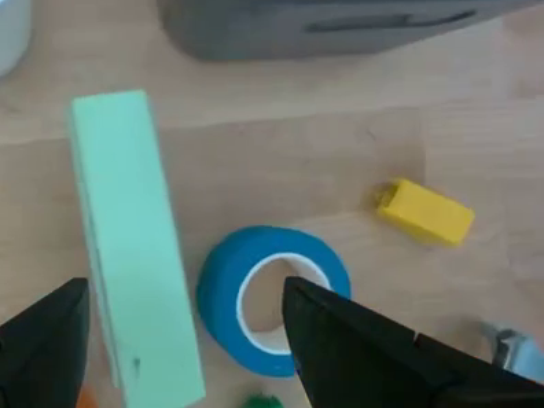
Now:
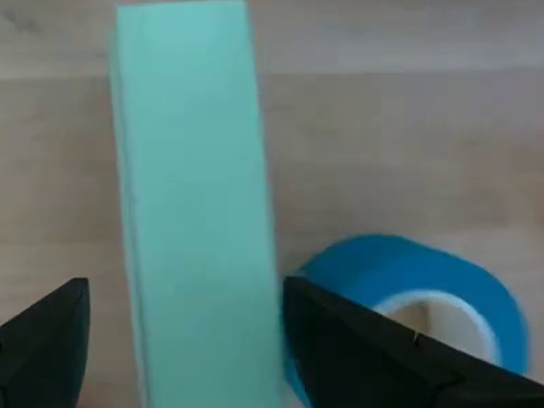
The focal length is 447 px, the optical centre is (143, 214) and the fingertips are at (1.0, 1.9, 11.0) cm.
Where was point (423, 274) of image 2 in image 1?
[281, 244]
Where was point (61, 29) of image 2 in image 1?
[35, 110]
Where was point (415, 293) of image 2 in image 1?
[276, 255]
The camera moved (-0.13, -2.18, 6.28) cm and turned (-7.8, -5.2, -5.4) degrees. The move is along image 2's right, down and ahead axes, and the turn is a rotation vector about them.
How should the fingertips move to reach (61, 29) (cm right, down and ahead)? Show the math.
In image 1: (35, 110)
Lens distortion: small
Corrected for the turn = (35, 110) rotated by (7.8, 5.2, 5.4) degrees = (87, 38)
Parallax in x = 87 − 61 = 26 px
Pixels from centre = 87 − 143 = -56 px
Depth = (focal length × move right − pixels from centre × move ahead) ÷ parallax = (447 × (-0.13) − (-56) × 6.28) ÷ 26 = (-58.11 − (-351.68)) ÷ 26 = 293.57 ÷ 26 = 11.3 cm
Right of the camera = (x − centre x) × depth ÷ focal length = (61 − 143) × 11.3 ÷ 447 = -2.1 cm
Down from the camera = (y − centre y) × depth ÷ focal length = (29 − 214) × 11.3 ÷ 447 = -4.7 cm
Offset = (right, down, depth) − fingertips = (-2.1, -4.7, 11.3) − (1.0, 1.9, 11.0) = (-3.1, -6.6, 0.3) cm
Is that point where the fingertips would close? no
